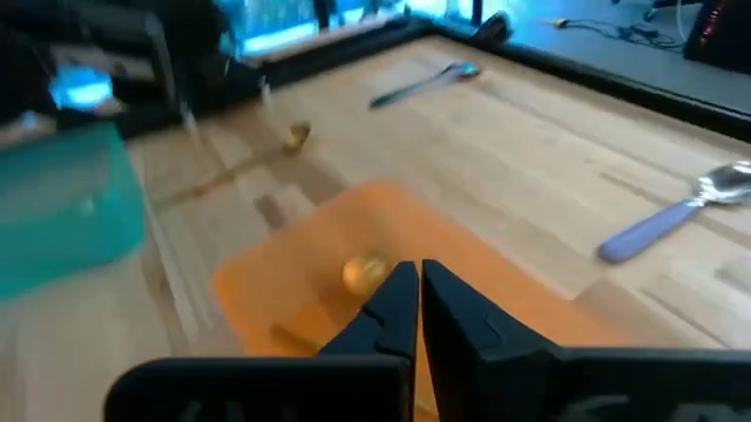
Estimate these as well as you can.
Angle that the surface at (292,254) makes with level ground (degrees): 3
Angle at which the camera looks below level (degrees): 42
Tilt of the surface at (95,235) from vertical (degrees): 1
